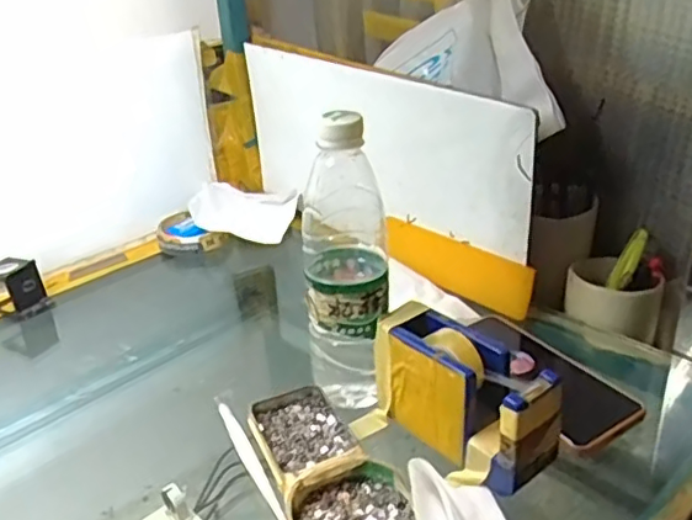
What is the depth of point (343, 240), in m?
0.481
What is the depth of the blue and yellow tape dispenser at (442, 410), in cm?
47.7
